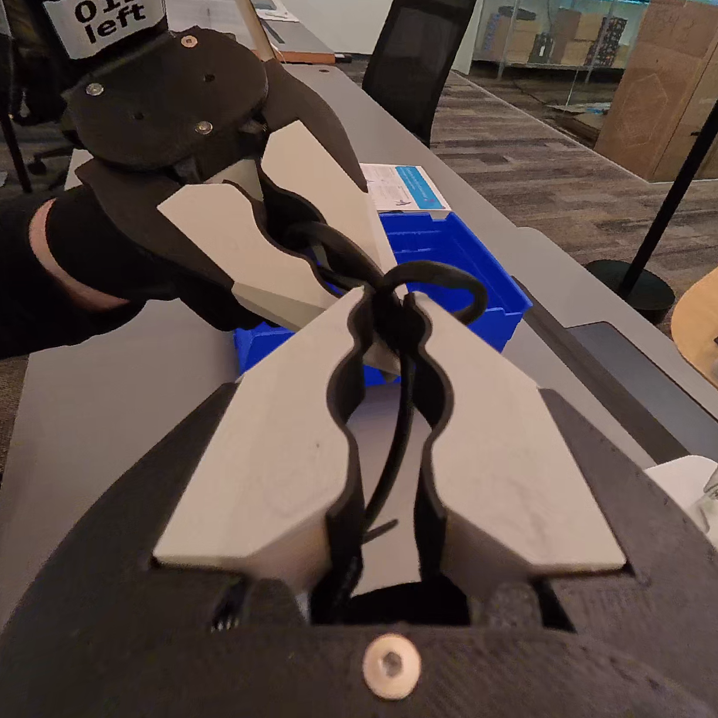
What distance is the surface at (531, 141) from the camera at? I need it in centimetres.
338.2
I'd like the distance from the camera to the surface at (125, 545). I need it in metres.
0.069
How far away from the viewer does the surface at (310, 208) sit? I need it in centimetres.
16.9
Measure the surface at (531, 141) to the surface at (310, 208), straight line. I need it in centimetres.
381.8
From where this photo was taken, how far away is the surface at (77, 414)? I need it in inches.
18.4
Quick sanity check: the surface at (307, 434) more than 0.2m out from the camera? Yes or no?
No.
